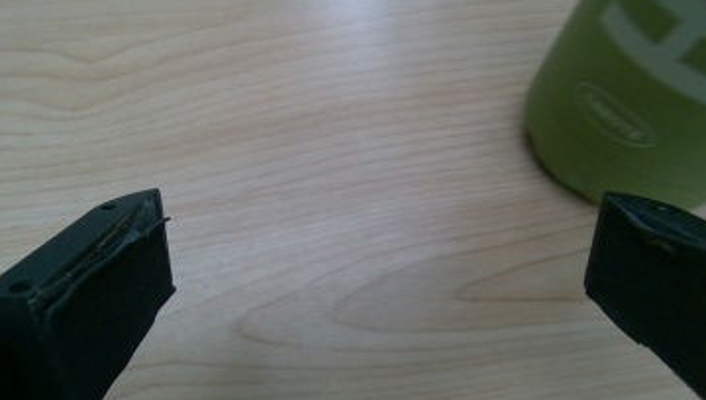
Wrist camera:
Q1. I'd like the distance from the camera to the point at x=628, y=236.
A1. 77 mm.

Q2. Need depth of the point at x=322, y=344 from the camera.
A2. 123 mm.

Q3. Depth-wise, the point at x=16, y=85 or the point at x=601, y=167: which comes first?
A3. The point at x=601, y=167.

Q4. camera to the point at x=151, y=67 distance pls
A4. 169 mm.

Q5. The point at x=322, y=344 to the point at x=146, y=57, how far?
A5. 136 mm.

